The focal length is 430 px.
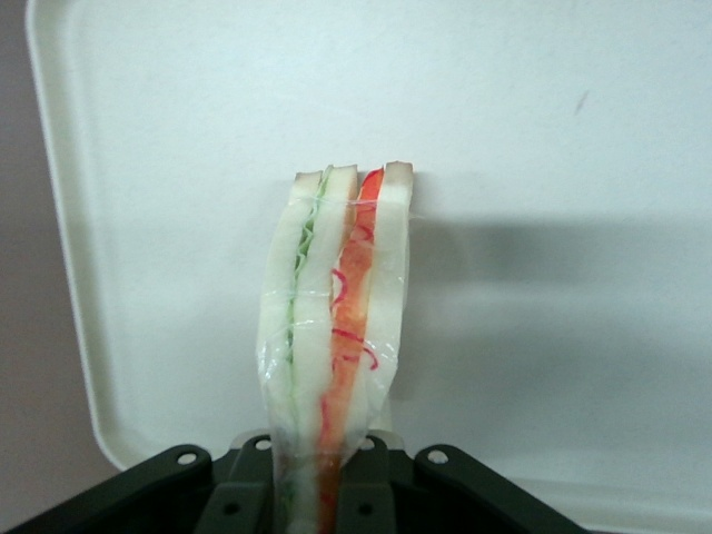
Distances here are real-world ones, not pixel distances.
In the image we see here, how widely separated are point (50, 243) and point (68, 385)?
86 mm

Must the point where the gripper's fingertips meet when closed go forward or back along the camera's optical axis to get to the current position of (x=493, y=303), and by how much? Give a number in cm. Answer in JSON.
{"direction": "forward", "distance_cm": 4.4}

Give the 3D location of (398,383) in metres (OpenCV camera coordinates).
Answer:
(0.021, 0.057, 0.225)

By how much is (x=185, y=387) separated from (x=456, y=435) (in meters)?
0.15

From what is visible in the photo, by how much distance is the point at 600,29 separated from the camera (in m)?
0.17

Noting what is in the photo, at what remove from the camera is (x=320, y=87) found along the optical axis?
0.630ft

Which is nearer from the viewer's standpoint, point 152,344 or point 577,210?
point 577,210

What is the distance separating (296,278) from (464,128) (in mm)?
112

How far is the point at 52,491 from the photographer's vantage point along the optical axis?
277mm

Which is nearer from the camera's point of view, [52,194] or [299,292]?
[299,292]

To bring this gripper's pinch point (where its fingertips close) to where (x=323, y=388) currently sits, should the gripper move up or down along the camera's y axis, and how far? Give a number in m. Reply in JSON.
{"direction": "up", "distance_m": 0.023}

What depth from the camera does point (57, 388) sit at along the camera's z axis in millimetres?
256

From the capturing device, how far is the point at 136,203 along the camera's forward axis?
0.712 feet

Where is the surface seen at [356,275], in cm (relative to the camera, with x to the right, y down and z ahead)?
(-0.1, 0.1, 12.4)

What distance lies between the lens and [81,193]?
0.22 meters

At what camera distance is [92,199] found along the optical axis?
0.719ft

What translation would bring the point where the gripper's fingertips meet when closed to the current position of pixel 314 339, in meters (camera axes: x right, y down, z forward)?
(0.000, -0.035, -0.049)

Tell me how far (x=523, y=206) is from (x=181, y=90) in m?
0.17

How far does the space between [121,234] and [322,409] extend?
0.17 m

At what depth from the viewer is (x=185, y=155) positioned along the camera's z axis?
208mm

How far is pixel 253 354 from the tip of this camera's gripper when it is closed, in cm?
8.2

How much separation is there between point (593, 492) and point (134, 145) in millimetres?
294

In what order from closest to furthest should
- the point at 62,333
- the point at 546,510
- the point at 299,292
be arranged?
the point at 546,510
the point at 299,292
the point at 62,333

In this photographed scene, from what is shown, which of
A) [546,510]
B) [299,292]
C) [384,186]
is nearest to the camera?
[546,510]

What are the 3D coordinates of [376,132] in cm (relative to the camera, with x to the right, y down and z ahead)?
(0.8, -6.3, 19.4)

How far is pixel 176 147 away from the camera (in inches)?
8.16

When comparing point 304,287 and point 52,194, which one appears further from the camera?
point 52,194
